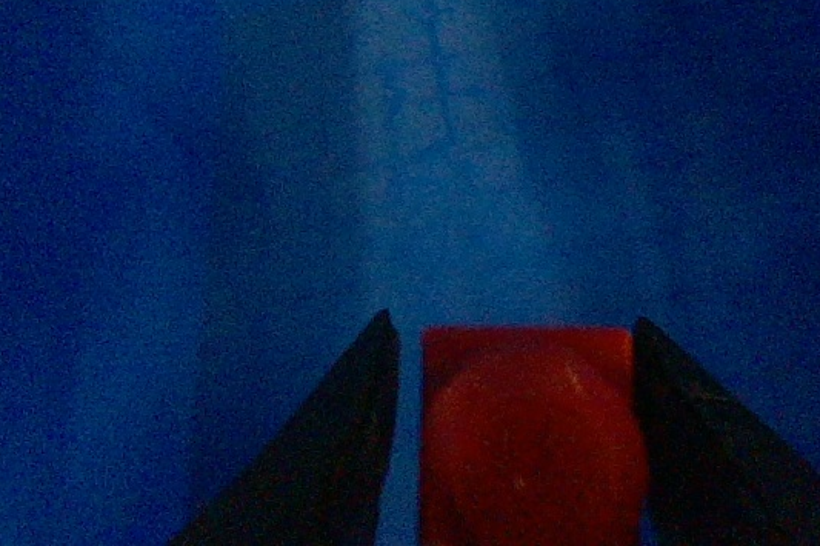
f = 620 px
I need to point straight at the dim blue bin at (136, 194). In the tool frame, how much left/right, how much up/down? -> Left: 13.7 centimetres; down: 5.5 centimetres.
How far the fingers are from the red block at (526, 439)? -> 2.7 centimetres.
